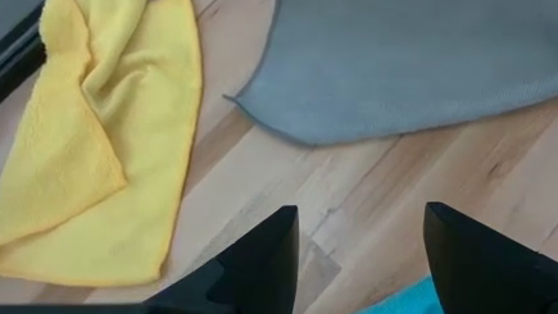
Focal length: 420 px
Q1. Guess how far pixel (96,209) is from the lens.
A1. 357 mm

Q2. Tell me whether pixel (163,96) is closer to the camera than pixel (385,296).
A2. no

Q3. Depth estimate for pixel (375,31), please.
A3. 330 mm

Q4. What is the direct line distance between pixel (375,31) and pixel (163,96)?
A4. 191 mm

